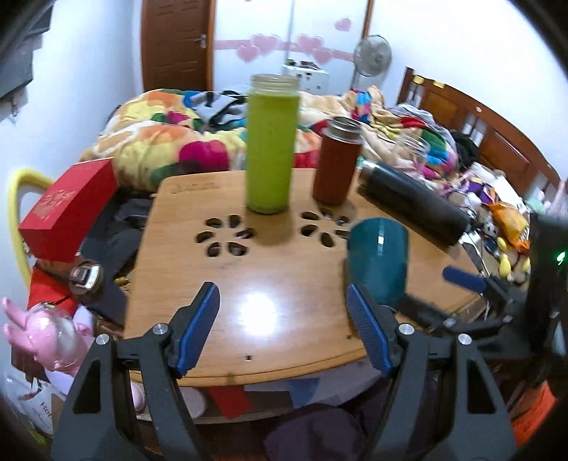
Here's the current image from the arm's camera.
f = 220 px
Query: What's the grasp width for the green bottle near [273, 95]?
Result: Probably around 5.6 centimeters.
